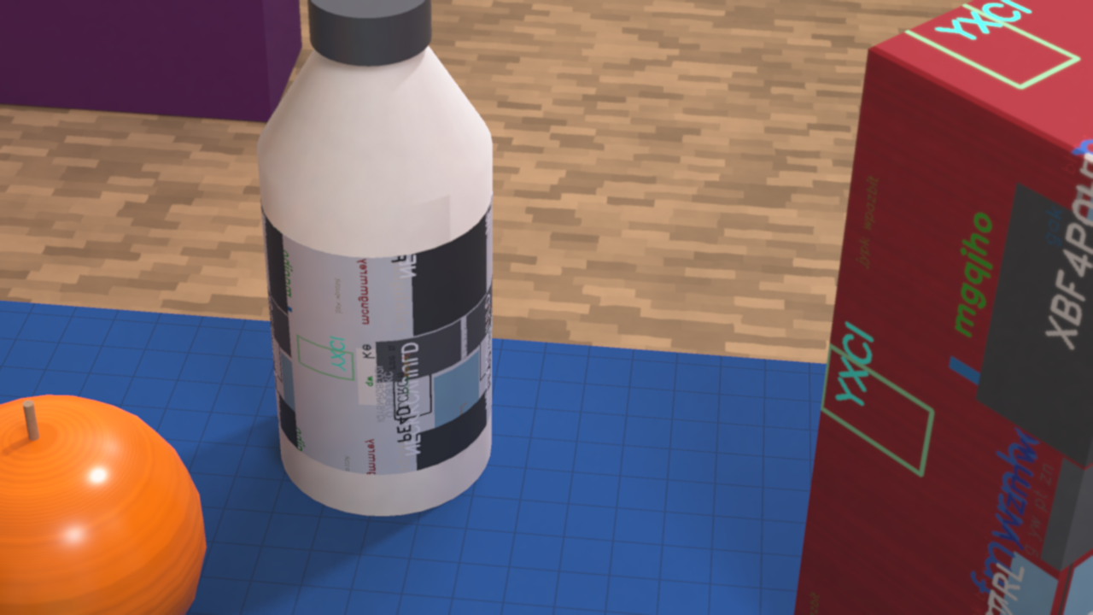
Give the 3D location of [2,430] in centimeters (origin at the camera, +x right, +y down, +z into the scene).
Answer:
(-12.8, 2.9, 46.3)

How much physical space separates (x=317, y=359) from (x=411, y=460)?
40 millimetres

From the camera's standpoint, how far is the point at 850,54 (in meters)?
2.099

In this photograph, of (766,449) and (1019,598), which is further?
(766,449)

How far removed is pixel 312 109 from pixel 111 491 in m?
0.104

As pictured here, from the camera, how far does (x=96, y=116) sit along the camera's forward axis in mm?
1968

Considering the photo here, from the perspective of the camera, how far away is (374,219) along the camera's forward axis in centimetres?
48.1

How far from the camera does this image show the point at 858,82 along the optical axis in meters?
2.051

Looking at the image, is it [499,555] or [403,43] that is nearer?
[403,43]

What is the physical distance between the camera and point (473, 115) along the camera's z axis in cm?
50.0

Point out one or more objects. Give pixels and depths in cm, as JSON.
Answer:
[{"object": "bottle", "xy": [378, 265], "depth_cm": 49.0}]

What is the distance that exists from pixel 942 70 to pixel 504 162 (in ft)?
5.027

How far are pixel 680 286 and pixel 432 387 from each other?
1246mm

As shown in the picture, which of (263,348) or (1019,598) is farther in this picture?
(263,348)

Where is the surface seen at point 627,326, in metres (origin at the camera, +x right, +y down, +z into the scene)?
(0.070, 0.017, 1.705)

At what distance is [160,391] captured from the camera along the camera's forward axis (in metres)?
0.581

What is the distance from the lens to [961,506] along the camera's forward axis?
428 millimetres

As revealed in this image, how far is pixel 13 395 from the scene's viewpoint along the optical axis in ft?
1.896
